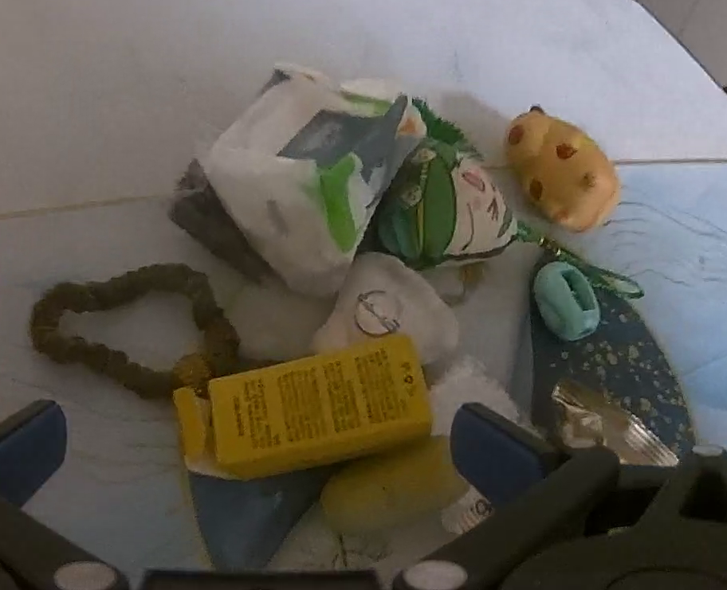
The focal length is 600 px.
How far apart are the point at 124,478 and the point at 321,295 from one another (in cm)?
10.2

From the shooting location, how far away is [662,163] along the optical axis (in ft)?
1.271

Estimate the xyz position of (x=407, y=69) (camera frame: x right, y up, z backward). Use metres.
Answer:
(0.032, 0.143, -0.362)

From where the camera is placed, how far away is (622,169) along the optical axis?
36.7 cm

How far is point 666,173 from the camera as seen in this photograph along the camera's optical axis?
0.381m

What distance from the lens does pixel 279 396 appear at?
0.187 metres

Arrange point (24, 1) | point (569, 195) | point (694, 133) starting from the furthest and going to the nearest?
point (694, 133) > point (24, 1) > point (569, 195)

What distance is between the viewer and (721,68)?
1.774 metres

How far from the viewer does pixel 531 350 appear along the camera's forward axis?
268mm

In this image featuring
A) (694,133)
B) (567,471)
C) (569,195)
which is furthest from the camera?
(694,133)

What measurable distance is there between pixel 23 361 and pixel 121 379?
4.2 cm

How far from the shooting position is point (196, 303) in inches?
8.84

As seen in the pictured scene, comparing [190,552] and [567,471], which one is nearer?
[567,471]

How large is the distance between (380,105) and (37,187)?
0.533ft

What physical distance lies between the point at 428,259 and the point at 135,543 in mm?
159

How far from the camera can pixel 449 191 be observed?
0.821 ft

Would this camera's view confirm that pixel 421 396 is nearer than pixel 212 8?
Yes

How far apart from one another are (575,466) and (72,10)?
384mm

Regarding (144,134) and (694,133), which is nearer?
(144,134)

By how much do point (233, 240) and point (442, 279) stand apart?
101 millimetres

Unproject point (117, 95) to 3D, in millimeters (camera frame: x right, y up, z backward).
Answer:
(-131, 109, -290)

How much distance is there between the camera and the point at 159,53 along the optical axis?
1.034 feet

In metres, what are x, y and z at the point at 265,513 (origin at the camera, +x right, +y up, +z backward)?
(-0.033, -0.078, -0.200)
